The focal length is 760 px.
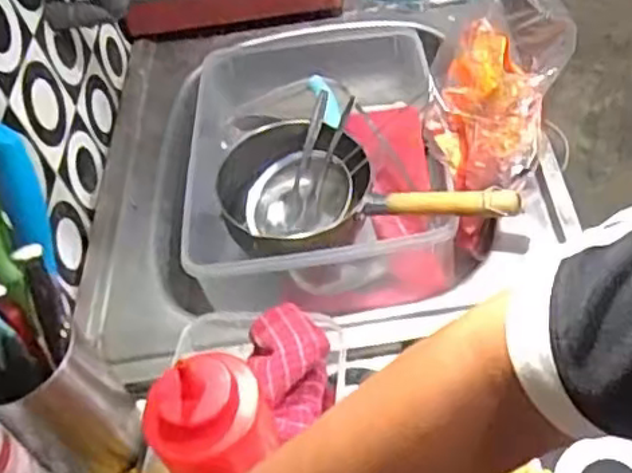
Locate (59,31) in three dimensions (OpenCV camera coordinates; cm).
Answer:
(-26.0, -21.2, 80.2)

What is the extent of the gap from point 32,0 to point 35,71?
70 mm

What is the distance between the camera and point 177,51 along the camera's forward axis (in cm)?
97.7

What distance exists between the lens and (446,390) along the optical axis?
12.68 inches

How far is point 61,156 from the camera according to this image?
774 millimetres

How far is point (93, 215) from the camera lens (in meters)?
0.84

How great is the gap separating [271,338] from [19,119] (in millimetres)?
322

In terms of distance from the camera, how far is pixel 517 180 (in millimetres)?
762

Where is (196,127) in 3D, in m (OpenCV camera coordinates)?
(-0.146, -0.136, 0.961)

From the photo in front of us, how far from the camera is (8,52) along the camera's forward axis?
0.70 metres

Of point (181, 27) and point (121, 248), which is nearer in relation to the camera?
point (121, 248)

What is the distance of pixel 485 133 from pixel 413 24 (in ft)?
0.89

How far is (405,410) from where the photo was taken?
33.3 centimetres

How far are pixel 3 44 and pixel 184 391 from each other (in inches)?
16.14

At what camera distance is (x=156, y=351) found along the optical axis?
0.73m

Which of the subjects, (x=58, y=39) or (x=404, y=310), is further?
(x=58, y=39)

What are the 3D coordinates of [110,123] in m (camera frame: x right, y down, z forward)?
(-0.236, -0.133, 0.914)

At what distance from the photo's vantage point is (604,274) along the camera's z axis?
0.910 ft

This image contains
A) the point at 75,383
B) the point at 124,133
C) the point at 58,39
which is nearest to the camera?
the point at 75,383

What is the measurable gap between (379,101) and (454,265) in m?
0.29

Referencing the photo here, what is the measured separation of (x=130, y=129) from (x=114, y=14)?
0.631 feet

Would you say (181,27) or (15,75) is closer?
(15,75)

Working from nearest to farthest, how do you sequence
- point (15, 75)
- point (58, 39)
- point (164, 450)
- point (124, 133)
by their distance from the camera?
1. point (164, 450)
2. point (15, 75)
3. point (58, 39)
4. point (124, 133)
